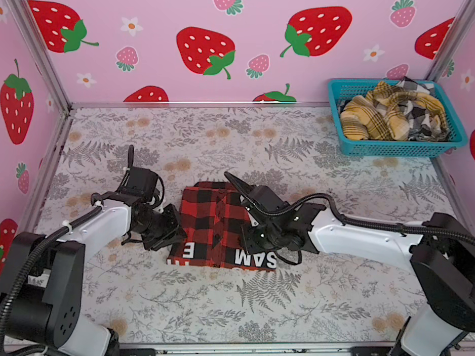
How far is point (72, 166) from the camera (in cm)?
108.5
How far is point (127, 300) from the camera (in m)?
0.846
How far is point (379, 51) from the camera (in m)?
1.121
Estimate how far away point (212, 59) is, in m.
1.143
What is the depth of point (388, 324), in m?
0.813
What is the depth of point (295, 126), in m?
1.180
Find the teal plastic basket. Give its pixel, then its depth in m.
(374, 118), 1.058 m
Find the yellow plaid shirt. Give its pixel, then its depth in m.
(379, 115), 1.059 m
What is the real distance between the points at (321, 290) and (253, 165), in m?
0.381
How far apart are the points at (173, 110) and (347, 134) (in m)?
0.551
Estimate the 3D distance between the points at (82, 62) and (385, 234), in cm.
97.9
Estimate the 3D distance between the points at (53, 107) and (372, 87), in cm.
103.3
